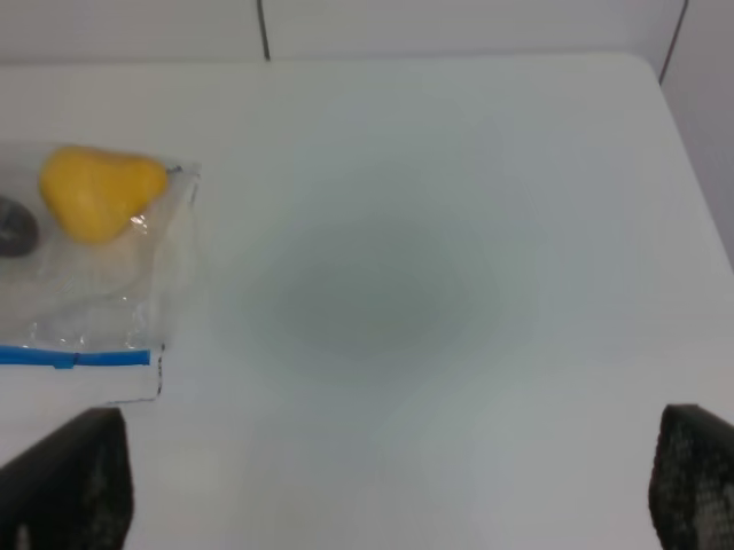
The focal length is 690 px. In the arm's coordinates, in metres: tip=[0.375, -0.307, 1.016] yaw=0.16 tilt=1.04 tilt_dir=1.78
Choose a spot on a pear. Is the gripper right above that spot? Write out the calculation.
Pear: at (98, 190)
Going straight down, the gripper lands: below the image
Offset right in the image ≈ -0.208 m
Offset up in the image ≈ 0.295 m
Image right, in the arm's axes = (cos(yaw), sin(yaw)) = (cos(0.16), sin(0.16)) = (0.987, 0.159)
Image up, in the arm's axes = (-sin(yaw), cos(yaw)) = (-0.159, 0.987)
Move = offset right · image right + offset up · image up = -0.208 · (0.987, 0.159) + 0.295 · (-0.159, 0.987) = (-0.252, 0.258) m
New position = tip + move = (0.375, -0.307) + (-0.252, 0.258) = (0.123, -0.049) m
Length of the move = √((-0.252)² + 0.258²) = 0.361 m
Lined up (within 0.02 m)? 0.361 ≥ 0.02, so no
